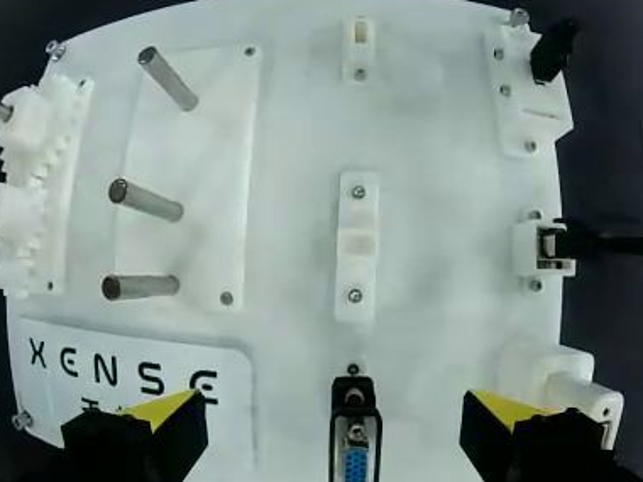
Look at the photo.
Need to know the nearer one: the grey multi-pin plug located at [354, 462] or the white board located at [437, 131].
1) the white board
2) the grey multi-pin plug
2
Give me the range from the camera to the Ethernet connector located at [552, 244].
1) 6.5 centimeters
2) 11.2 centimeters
2
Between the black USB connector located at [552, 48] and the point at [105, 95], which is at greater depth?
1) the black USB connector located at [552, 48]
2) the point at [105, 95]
2
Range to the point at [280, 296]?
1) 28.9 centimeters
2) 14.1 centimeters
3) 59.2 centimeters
2
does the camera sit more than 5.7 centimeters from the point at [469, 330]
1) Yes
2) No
1
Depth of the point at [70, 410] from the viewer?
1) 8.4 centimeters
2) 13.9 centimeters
2
